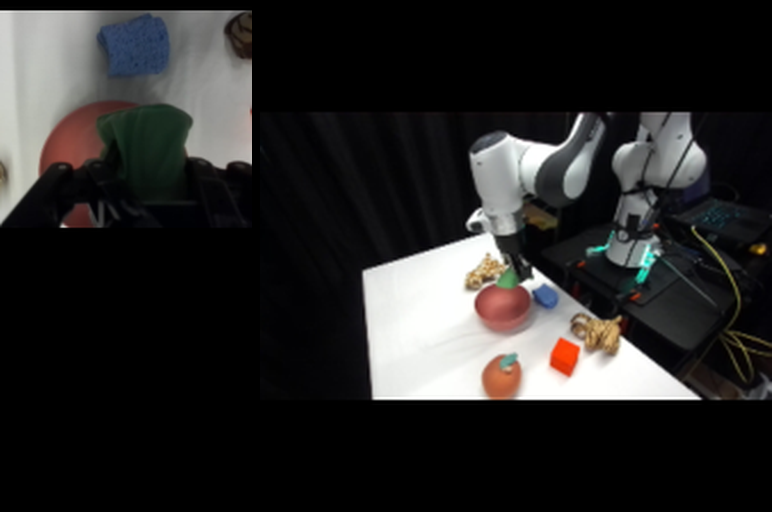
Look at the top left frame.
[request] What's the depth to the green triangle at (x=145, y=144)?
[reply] 0.138 m
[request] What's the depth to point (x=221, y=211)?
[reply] 0.081 m
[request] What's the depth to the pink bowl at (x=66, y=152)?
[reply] 0.277 m
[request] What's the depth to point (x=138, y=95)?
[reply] 0.289 m
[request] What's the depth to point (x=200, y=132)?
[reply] 0.304 m
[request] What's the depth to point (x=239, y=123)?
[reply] 0.306 m
